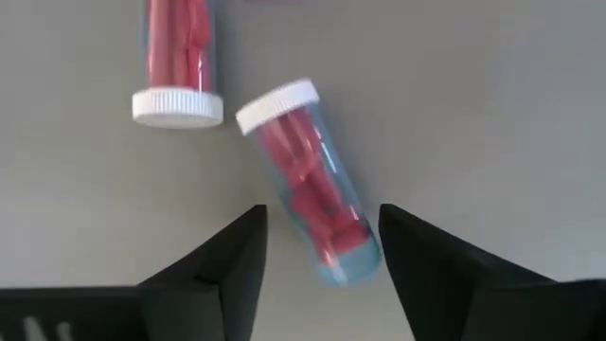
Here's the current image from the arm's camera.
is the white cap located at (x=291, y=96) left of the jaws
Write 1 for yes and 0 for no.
1
